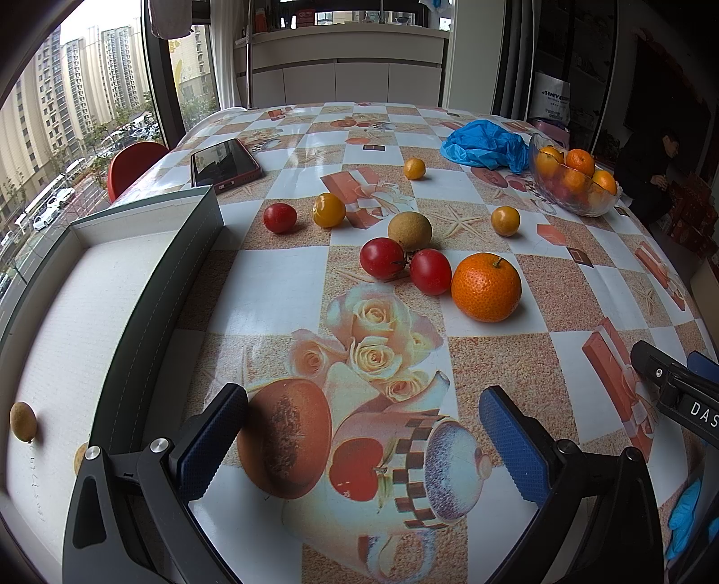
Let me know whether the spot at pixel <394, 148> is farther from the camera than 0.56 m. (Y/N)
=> N
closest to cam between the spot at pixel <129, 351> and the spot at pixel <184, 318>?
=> spot at pixel <129, 351>
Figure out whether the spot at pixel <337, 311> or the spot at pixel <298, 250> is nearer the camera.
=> spot at pixel <337, 311>
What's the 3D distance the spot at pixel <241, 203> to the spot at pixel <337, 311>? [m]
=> 0.151
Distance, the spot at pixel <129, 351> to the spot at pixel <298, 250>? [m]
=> 0.120
